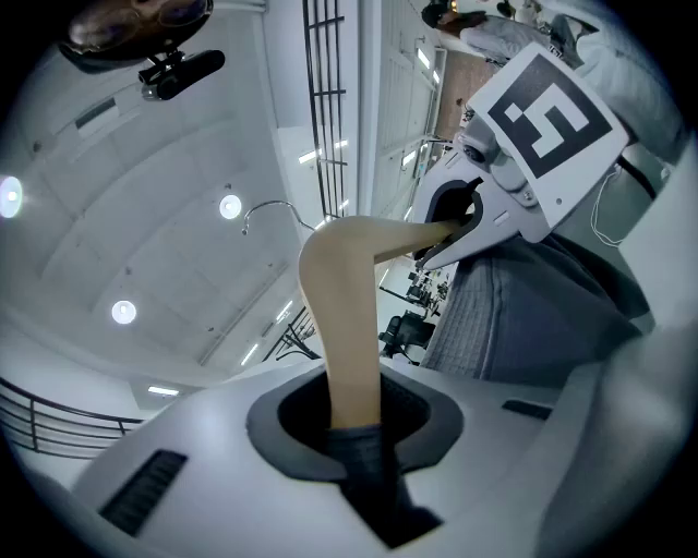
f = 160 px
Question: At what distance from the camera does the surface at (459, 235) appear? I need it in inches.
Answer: 5.0in

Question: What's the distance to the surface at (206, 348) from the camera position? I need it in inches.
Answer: 175.4in

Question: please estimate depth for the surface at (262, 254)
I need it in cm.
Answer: 530.0cm

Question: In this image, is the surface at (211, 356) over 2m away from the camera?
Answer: yes

